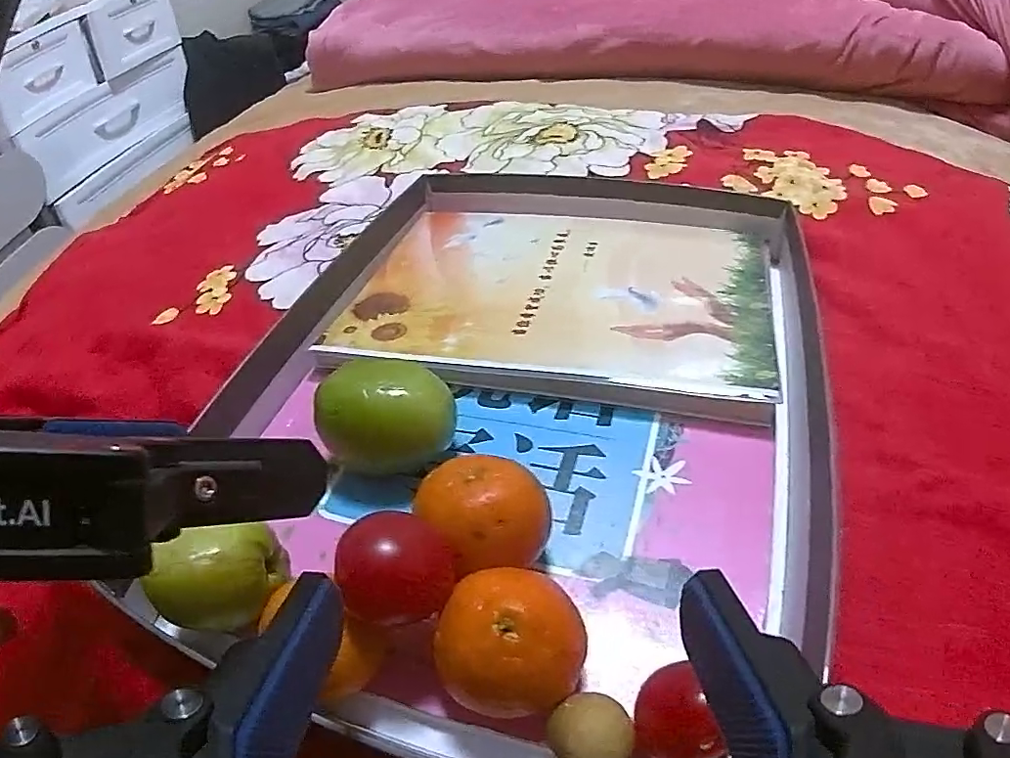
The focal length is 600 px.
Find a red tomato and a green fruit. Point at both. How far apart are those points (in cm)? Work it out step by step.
Red tomato: pixel (394, 566), depth ~ 14.6 cm
Green fruit: pixel (383, 416), depth ~ 20.5 cm
Difference in the image plane ~ 4.1 cm
Depth difference = 20.5 - 14.6 = 5.9 cm
Total distance = sqrt(difference in the image plane**2 + depth difference**2) = sqrt(4.1**2 + 5.9**2) = 7.2 cm
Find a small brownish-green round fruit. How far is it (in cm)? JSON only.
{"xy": [590, 730], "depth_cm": 13.3}
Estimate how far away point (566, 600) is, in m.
0.150
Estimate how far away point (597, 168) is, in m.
0.383
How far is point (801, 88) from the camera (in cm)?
54.6
